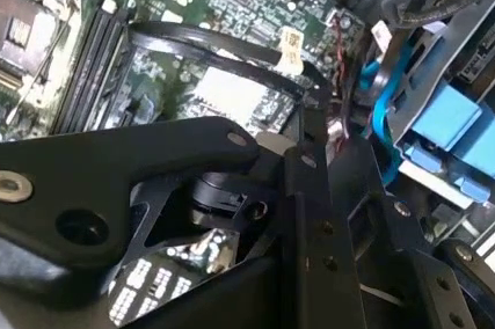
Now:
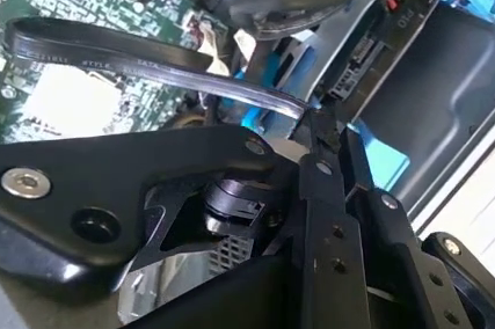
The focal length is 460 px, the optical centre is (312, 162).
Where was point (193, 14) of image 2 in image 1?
[335, 12]
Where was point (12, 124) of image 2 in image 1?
[184, 103]
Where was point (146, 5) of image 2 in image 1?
[297, 4]
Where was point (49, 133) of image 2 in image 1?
[211, 112]
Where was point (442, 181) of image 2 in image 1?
out of view
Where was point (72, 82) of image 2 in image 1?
hidden
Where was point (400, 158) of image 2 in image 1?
out of view
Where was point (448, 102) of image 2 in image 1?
out of view
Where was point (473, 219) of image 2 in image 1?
out of view
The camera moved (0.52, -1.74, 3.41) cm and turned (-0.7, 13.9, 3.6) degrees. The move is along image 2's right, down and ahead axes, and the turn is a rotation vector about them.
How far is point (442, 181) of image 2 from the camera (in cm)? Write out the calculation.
In image 1: out of view, so can't triangulate
Depth ≈ 20.1 cm
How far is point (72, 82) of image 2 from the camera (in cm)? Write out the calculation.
In image 1: hidden, so can't triangulate
Depth ≈ 28.0 cm
